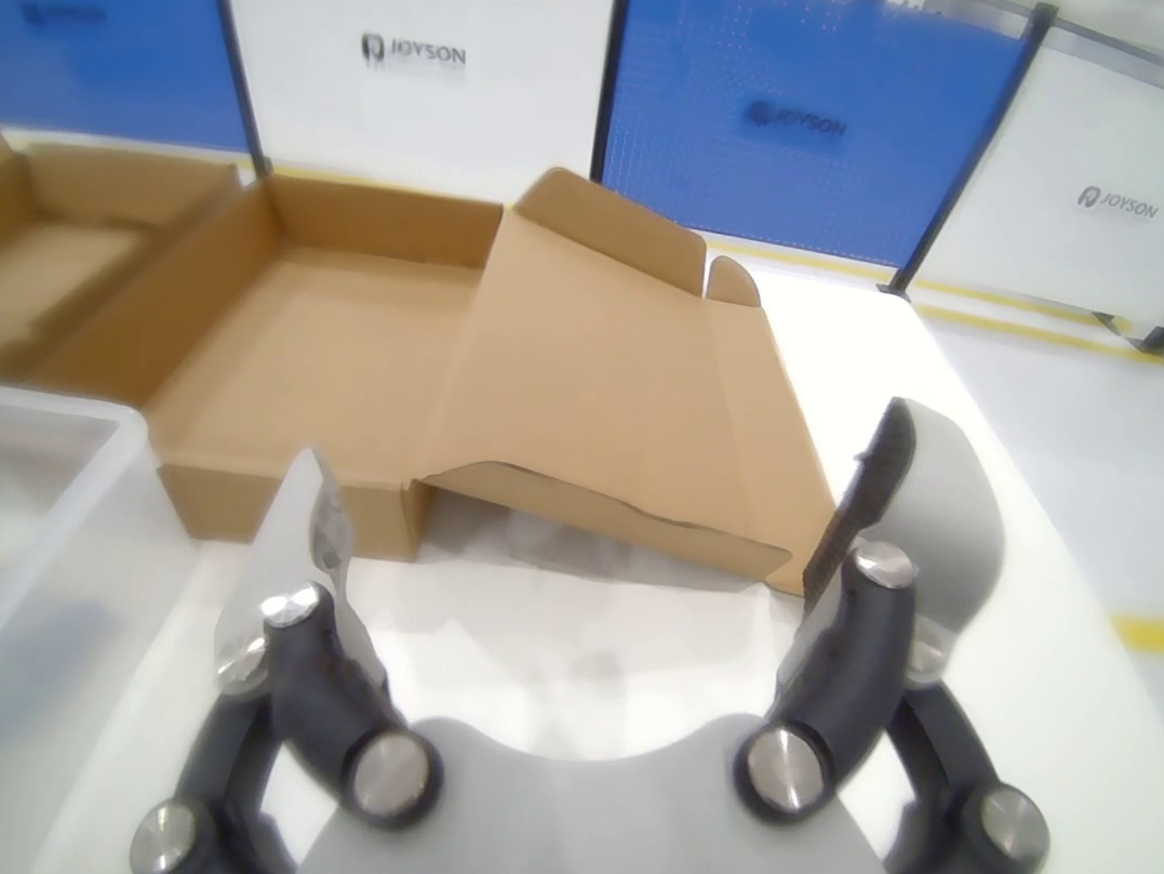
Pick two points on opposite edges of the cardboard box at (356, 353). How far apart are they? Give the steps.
Physical size ≈ 49.3 cm
Endpoints: (79, 330), (792, 390)
Size in the image = √((792 − 79)² + (390 − 330)²) = 716 px
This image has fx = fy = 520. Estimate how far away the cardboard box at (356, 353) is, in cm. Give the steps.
Distance from the camera = focal length × physical size ÷ size in the image = 520 × 49.3 ÷ 716 = 35.8 cm
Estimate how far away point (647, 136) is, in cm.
209.7
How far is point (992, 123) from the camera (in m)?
2.004
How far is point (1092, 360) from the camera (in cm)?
243.7
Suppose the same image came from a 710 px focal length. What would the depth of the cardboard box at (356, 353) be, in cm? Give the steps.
Distance from the camera = focal length × physical size ÷ size in the image = 710 × 49.3 ÷ 716 = 48.9 cm
